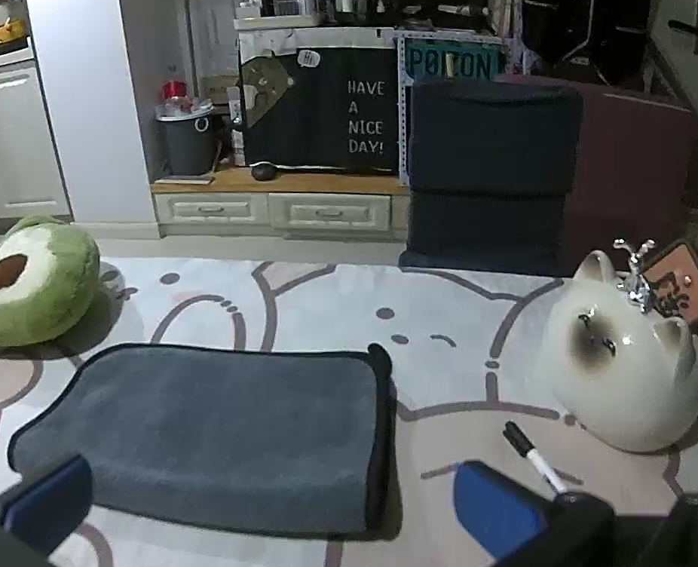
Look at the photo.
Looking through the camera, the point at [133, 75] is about 200.1 centimetres away.
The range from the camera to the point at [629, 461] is 41.5 centimetres.
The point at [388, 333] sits 56.3 centimetres from the camera.
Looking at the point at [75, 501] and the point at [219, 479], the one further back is the point at [219, 479].
